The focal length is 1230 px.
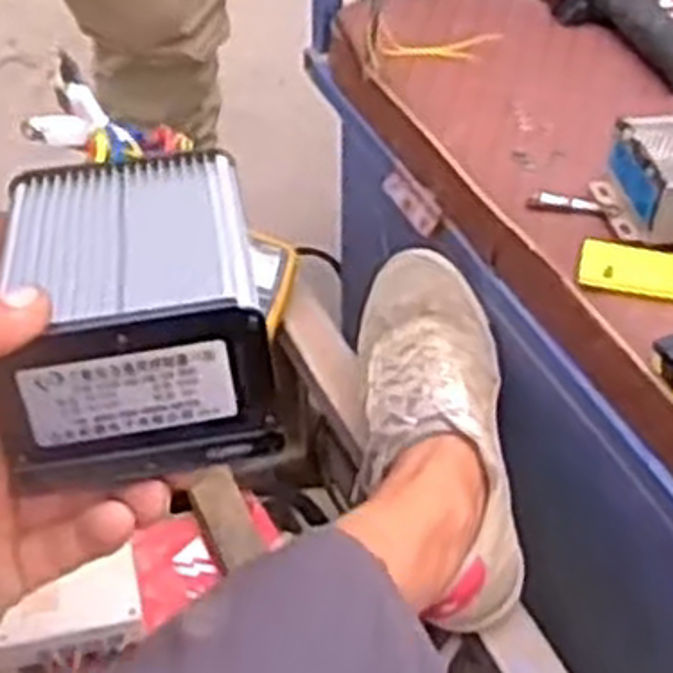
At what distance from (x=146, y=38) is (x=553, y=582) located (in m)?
0.714

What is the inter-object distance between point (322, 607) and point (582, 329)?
0.955 ft

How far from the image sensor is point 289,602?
0.544m

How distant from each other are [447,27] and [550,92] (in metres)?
0.101

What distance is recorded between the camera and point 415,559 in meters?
0.682

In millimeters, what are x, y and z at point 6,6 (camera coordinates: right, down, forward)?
(-534, -529, 2128)

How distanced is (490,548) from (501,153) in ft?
0.899

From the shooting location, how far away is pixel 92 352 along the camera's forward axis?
41.6 cm

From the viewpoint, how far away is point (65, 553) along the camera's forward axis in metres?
0.435

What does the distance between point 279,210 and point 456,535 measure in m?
1.527

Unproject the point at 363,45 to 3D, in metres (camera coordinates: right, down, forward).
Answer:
(0.021, -0.211, 0.935)

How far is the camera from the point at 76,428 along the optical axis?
427mm

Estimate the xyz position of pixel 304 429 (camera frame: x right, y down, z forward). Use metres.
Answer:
(-0.031, 0.091, 1.182)

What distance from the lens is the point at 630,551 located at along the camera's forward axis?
75.5 centimetres

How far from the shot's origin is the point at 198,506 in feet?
2.983

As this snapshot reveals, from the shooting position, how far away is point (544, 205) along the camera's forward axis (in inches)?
31.39

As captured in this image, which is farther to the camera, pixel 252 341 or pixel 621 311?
pixel 621 311

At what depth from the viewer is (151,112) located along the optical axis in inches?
56.38

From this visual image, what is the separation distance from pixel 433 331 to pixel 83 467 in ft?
1.457
